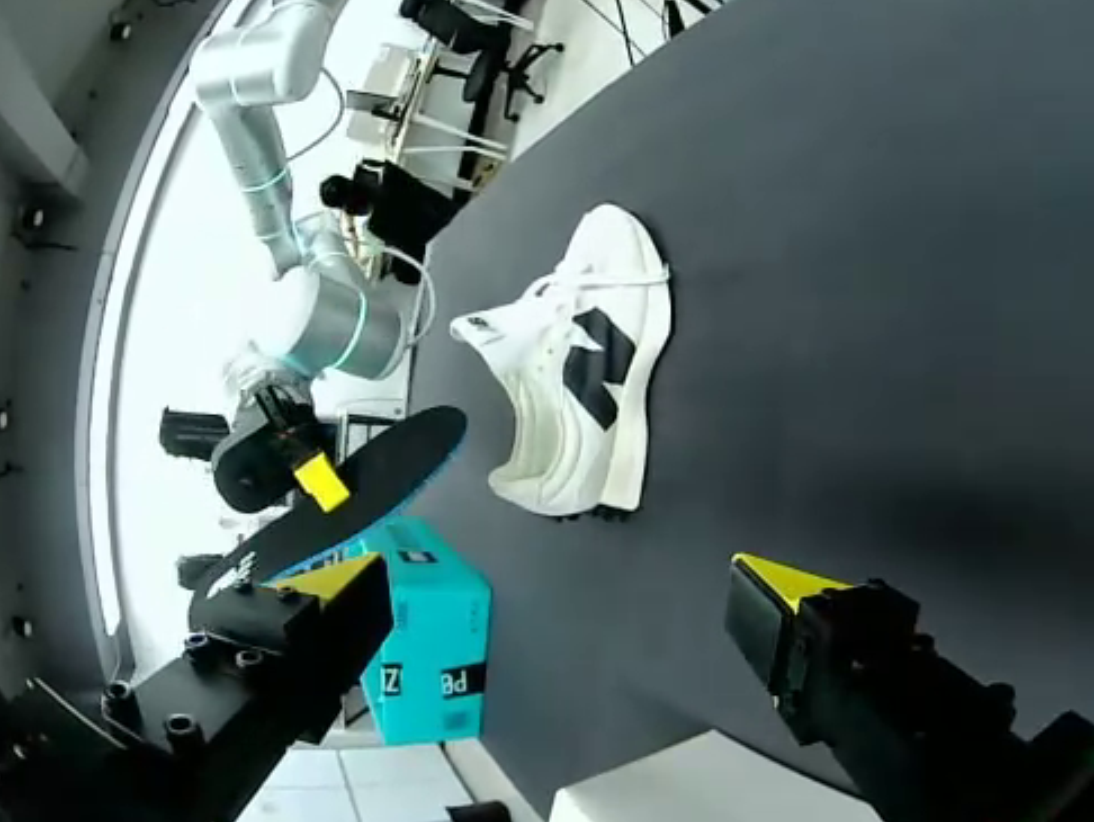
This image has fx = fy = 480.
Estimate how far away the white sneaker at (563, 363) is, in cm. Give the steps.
True span ≈ 21.3 cm
Opposite edges: (556, 266), (575, 513)
Apparent span = √((575 - 556)² + (513 - 266)²) = 248 px
Depth = focal length · true span / apparent span = 480 · 21.3 / 248 = 41.2 cm
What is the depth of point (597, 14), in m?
2.26
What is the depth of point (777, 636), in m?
0.07
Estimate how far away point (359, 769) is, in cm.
221.8
